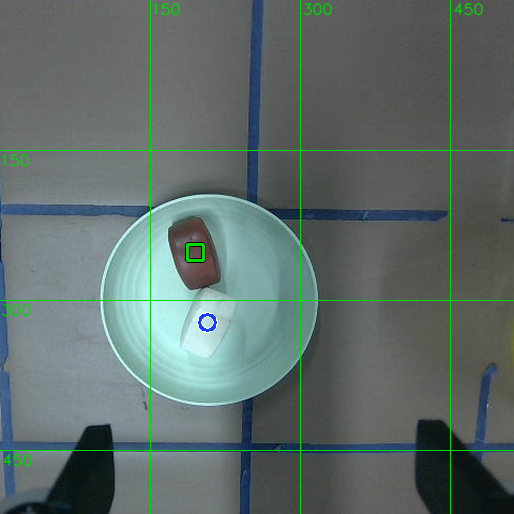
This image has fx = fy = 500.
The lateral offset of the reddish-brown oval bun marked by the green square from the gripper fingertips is 3.8 cm left.
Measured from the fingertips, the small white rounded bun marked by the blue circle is 27.4 cm away.
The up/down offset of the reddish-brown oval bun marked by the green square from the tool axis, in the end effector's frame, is 3.2 cm up.
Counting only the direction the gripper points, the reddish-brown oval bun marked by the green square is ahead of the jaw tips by 27.7 cm.
